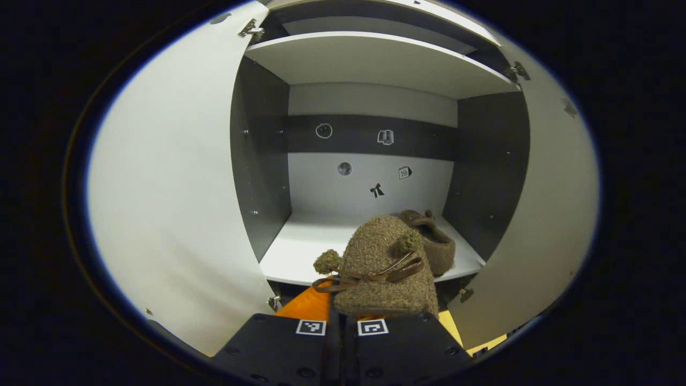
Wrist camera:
In this picture, how far from the camera is pixel (299, 118)?
[a] 621 mm
[b] 947 mm
[c] 407 mm
[c] 407 mm
Camera-to-pixel (357, 82) range?
[a] 710 mm
[b] 363 mm
[b] 363 mm
Farther one, pixel (266, 113) or pixel (403, 145)?
[a] pixel (403, 145)
[b] pixel (266, 113)
[a] pixel (403, 145)
How far away from the viewer does pixel (459, 232) sit?
[a] 393 mm
[b] 182 mm
[a] 393 mm
From where the camera stands, is pixel (228, 140) or pixel (338, 210) closer?
[a] pixel (228, 140)
[b] pixel (338, 210)
[a] pixel (228, 140)
Distance between pixel (403, 145) and pixel (299, 118) please
[a] 93 mm
[b] 525 mm
[c] 295 mm
[d] 166 mm
[c] 295 mm
